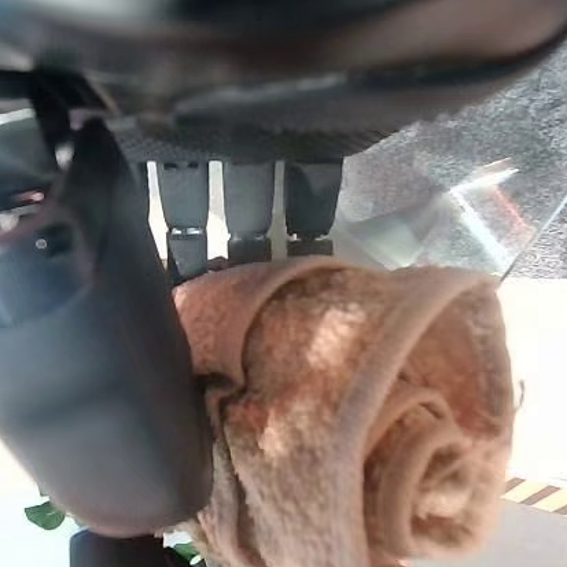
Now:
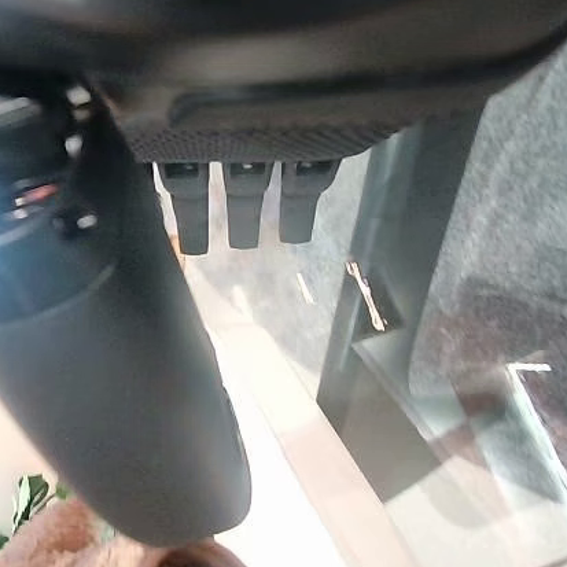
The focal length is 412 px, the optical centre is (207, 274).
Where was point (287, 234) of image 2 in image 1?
moved
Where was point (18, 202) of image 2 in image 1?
moved
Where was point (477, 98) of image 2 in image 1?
on the gripper
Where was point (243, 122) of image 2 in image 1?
on the gripper
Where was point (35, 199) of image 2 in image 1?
moved
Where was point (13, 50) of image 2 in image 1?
on the gripper
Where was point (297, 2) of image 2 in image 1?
on the gripper
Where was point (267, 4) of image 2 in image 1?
on the gripper
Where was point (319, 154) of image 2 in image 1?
on the gripper
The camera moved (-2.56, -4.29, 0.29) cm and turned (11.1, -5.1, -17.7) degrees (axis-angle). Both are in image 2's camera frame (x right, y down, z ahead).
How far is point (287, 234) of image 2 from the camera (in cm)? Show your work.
In image 1: it moved, so can't triangulate
Depth ≈ 13.3 cm
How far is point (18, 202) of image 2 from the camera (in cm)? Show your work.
In image 1: it moved, so can't triangulate
Depth ≈ 6.1 cm
